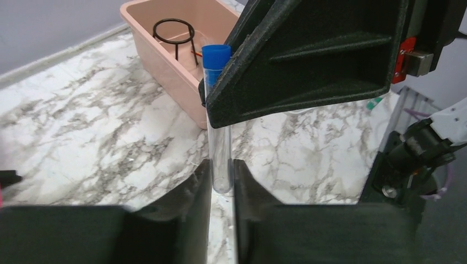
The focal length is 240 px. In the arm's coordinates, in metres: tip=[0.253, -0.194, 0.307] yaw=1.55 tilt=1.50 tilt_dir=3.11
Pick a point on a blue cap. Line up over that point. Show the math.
Blue cap: at (216, 52)
Going straight down, the gripper lands at: (224, 164)
Gap right in the image: about -0.013 m
Gap up in the image: about 0.016 m
Image right, in the arm's axes = (cos(yaw), sin(yaw)) = (cos(1.55), sin(1.55)) = (0.021, 1.000)
Image up, in the arm's axes = (-sin(yaw), cos(yaw)) = (-1.000, 0.021)
Move = gap right * image right + gap up * image up = -0.013 * (0.021, 1.000) + 0.016 * (-1.000, 0.021) = (-0.016, -0.013) m
Goal = tip + move = (0.253, -0.194) + (-0.016, -0.013) = (0.237, -0.207) m
Length of the move = sqrt((-0.016)^2 + (-0.013)^2) = 0.021 m
Lined up already (within 0.02 m)? 0.021 >= 0.02, so no
